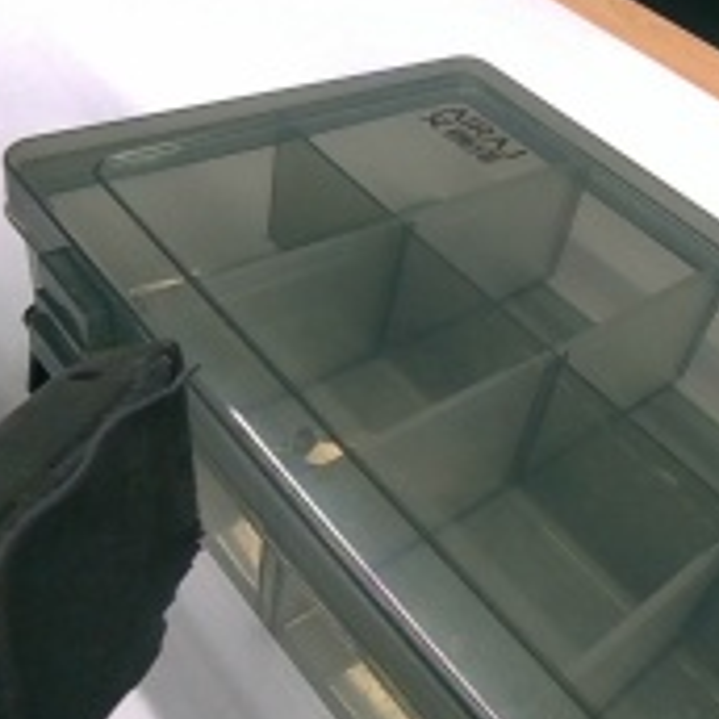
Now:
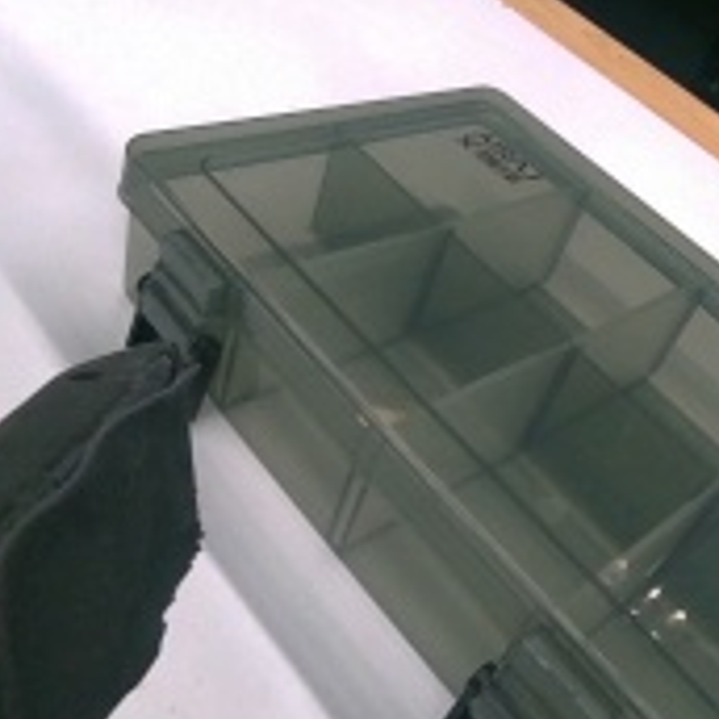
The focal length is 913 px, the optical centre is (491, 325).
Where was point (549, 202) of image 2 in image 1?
[539, 183]
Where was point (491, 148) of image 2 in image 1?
[463, 125]
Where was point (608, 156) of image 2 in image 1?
[631, 130]
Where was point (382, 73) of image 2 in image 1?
[371, 59]
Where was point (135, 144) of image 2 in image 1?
[15, 152]
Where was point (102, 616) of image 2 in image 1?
on the gripper
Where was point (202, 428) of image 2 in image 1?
hidden
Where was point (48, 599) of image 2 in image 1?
on the gripper
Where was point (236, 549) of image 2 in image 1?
hidden
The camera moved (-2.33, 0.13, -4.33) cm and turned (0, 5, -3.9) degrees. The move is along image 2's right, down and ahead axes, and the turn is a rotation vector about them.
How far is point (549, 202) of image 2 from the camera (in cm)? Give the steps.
Same point in image 1: (539, 183)
Lens distortion: small
Corrected for the turn = (539, 183) rotated by (0, -5, 3.9) degrees = (469, 184)
Shift in x = 469 - 549 = -80 px
Pixels from centre = 469 - 491 = -22 px
Depth = (focal length * move right - pixels from centre * move ahead) / shift = (913 * (-2.33) - (-22) * (-4.33)) / (-80) = (-2127.29 - 95.26) / (-80) = -2222.55 / (-80) = 27.8 cm
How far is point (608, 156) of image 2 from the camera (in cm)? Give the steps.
Same point in image 1: (631, 130)
Lens distortion: small
Corrected for the turn = (631, 130) rotated by (0, -5, 3.9) degrees = (563, 139)
Shift in x = 563 - 608 = -45 px
Pixels from centre = 563 - 491 = 72 px
Depth = (focal length * move right - pixels from centre * move ahead) / shift = (913 * (-2.33) - 72 * (-4.33)) / (-45) = (-2127.29 - (-311.76)) / (-45) = -1815.53 / (-45) = 40.3 cm
